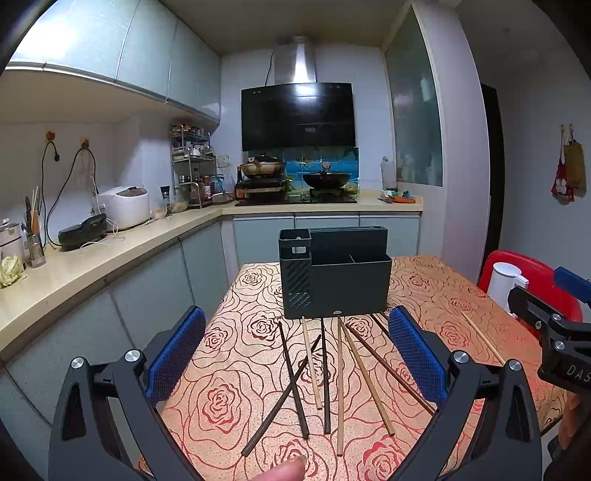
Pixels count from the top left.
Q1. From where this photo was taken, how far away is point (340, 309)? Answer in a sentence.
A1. Along the camera's viewing axis, point (340, 309) is 429 mm out.

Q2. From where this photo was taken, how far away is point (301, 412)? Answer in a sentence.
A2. Along the camera's viewing axis, point (301, 412) is 229 mm out.

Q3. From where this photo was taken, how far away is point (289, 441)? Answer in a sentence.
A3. Along the camera's viewing axis, point (289, 441) is 187 mm out.

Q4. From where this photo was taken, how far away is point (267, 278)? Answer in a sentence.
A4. Along the camera's viewing axis, point (267, 278) is 619 mm out.

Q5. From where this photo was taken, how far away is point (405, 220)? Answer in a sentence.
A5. Along the camera's viewing axis, point (405, 220) is 1215 mm out.

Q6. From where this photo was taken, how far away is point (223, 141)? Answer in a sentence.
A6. Along the camera's viewing axis, point (223, 141) is 1693 mm out.

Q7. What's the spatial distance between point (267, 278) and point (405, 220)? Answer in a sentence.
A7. In the real scene, point (267, 278) and point (405, 220) are separated by 963 mm, point to point.

